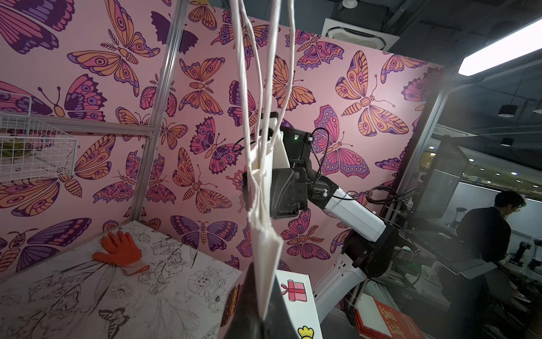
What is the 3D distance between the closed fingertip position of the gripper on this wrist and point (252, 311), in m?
0.032

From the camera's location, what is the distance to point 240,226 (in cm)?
81.1

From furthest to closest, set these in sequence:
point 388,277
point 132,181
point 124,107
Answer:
1. point 388,277
2. point 132,181
3. point 124,107

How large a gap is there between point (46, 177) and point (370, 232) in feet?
2.794

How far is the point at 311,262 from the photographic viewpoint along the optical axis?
77.7 cm

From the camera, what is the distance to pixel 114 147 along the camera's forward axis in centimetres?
70.2

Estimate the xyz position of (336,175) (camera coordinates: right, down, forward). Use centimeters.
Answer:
(28.1, 3.2, 72.3)

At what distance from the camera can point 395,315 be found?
0.783 meters

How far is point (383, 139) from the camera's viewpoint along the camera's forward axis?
68.0 centimetres

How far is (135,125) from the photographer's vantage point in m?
0.745

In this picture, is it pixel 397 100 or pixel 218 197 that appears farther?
pixel 218 197

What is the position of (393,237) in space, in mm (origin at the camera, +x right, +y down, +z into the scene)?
(318, 161, 458)

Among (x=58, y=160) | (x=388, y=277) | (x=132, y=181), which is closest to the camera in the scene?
(x=58, y=160)

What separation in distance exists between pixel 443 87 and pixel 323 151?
0.401 meters

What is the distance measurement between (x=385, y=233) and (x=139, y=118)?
90.7cm

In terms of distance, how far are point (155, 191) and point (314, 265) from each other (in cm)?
76.1

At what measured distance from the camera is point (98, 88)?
59.2cm

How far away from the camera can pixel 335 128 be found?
2.324 ft

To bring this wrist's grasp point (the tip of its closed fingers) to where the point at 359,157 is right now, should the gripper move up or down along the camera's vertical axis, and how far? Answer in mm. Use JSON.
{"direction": "up", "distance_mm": 80}

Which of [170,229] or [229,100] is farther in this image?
[170,229]

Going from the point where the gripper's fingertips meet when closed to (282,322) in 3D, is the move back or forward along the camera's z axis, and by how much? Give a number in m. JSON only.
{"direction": "back", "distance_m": 0.036}

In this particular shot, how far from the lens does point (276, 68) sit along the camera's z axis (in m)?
0.728

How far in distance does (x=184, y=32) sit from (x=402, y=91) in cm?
85.5

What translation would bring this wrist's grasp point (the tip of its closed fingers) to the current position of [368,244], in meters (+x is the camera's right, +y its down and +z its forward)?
(0.263, 0.131, 0.373)

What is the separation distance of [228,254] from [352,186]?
0.581 metres

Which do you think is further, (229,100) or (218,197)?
(218,197)

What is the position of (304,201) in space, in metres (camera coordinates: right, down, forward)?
(0.068, 0.055, 0.310)
